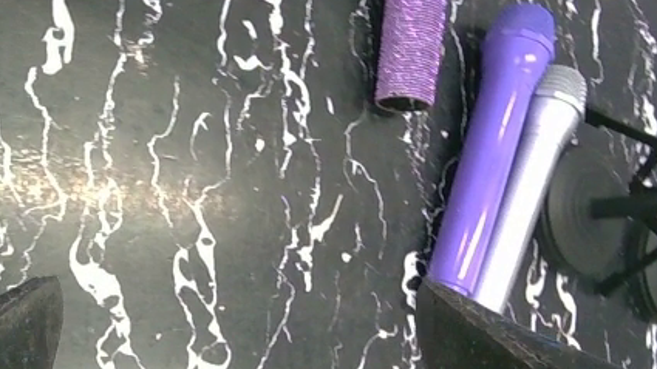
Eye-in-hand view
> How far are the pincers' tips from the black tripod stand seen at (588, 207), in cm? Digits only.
43.4
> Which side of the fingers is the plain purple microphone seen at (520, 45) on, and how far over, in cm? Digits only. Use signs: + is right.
+19.2
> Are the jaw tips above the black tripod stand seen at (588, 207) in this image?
no
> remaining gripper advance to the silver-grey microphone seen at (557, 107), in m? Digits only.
0.258
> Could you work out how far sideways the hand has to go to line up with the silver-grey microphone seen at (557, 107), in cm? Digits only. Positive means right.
+22.5
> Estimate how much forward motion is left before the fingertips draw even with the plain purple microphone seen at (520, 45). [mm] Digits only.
279
